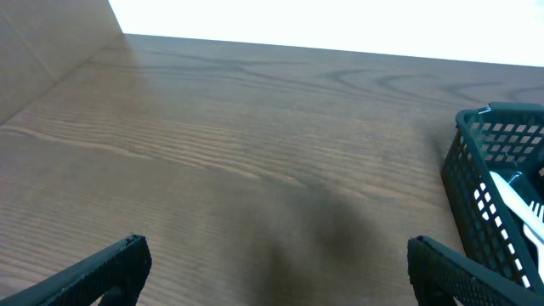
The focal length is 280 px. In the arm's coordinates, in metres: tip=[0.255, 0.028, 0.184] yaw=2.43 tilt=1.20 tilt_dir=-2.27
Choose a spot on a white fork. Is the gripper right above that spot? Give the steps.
White fork: at (528, 229)
Where the gripper would land: below the image
Error right in the image ≈ 0.259 m
Error up in the image ≈ 0.096 m
Image right, in the arm's axes = (cos(yaw), sin(yaw)) = (cos(2.43), sin(2.43)) = (-0.757, 0.653)
Image up, in the arm's axes = (-sin(yaw), cos(yaw)) = (-0.653, -0.757)
Move = error right × image right + error up × image up = 0.259 × (-0.757, 0.653) + 0.096 × (-0.653, -0.757) = (-0.259, 0.096) m
New position = tip + move = (0.255, 0.028) + (-0.259, 0.096) = (-0.004, 0.124) m
Length of the move = √((-0.259)² + 0.096²) = 0.276 m
Lined up (within 0.02 m)? 0.276 ≥ 0.02, so no
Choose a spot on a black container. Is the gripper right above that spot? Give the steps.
Black container: at (497, 144)
Where the gripper would land: below the image
Error right in the image ≈ 0.260 m
Error up in the image ≈ 0.187 m
Image right, in the arm's axes = (cos(yaw), sin(yaw)) = (cos(2.43), sin(2.43)) = (-0.757, 0.653)
Image up, in the arm's axes = (-sin(yaw), cos(yaw)) = (-0.653, -0.757)
Move = error right × image right + error up × image up = 0.260 × (-0.757, 0.653) + 0.187 × (-0.653, -0.757) = (-0.319, 0.028) m
New position = tip + move = (0.255, 0.028) + (-0.319, 0.028) = (-0.064, 0.056) m
Length of the move = √((-0.319)² + 0.028²) = 0.320 m
Lined up (within 0.02 m)? 0.320 ≥ 0.02, so no
